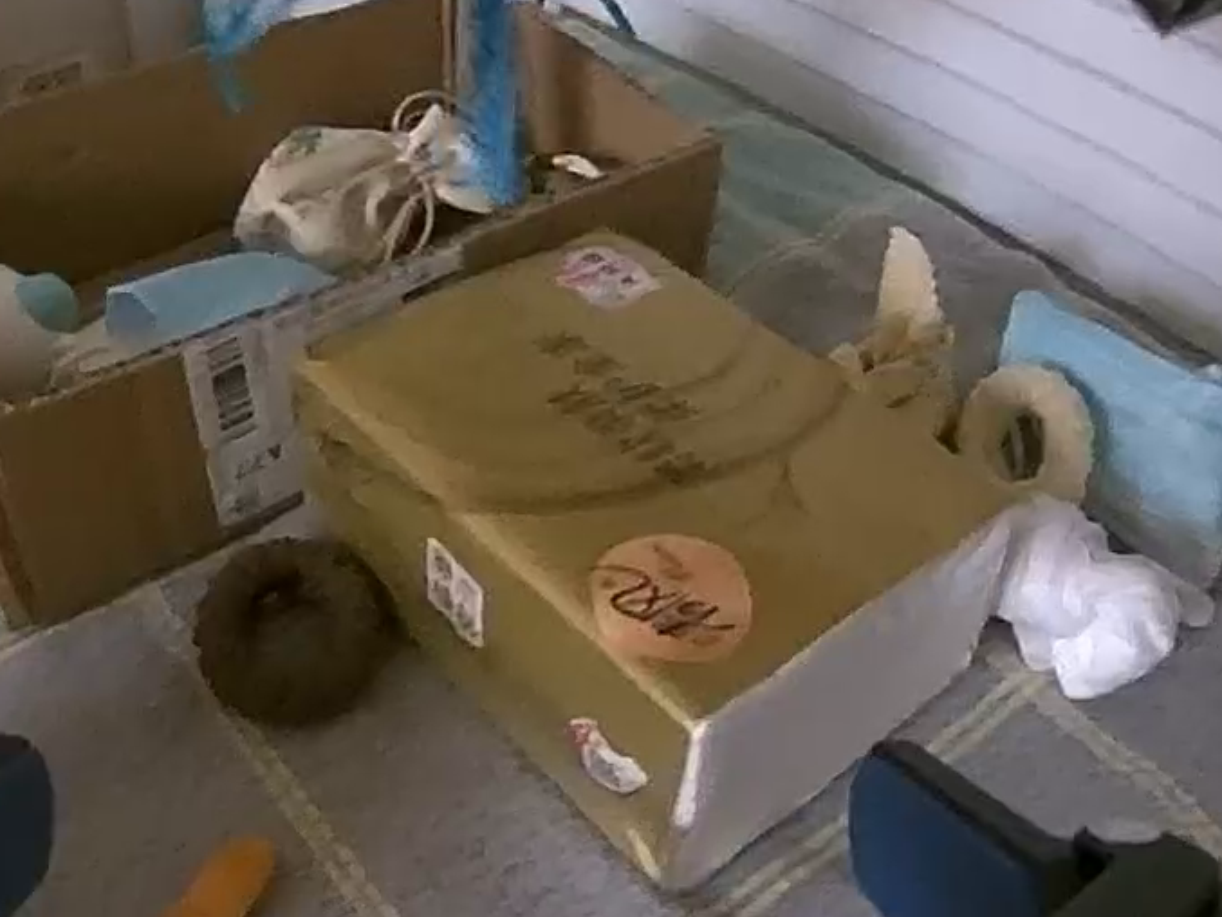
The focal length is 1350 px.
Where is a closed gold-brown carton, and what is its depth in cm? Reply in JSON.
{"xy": [630, 508], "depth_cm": 25.8}
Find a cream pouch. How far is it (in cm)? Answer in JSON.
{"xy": [340, 186], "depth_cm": 39.7}
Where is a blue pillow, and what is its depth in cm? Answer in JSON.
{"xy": [1127, 408], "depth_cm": 30.5}
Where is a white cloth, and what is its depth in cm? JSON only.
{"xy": [1091, 607], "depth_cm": 27.2}
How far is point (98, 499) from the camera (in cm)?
30.2
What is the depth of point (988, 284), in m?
0.41
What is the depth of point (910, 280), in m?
0.35
